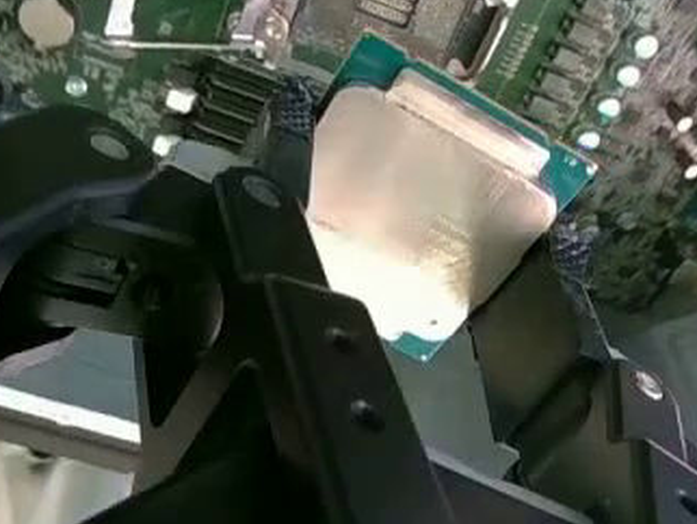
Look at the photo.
Can you estimate how far the spot at 340,468 is from the spot at 414,239? Use centimetres.
8 centimeters

Which is nearer to the camera, would you say: the spot at 252,336 or the spot at 414,239?
the spot at 252,336

Which object has the greater depth, the spot at 312,477 or the spot at 581,386?
the spot at 581,386

does the camera sit more than 10 centimeters from the cpu at 427,206
yep

What is the distance between the camera and the spot at 429,260? Use centimetres.
15 centimeters

What's the difference between how far the spot at 548,295 is and how far the spot at 340,468 is from the camera? Use centimetres.
7 centimeters

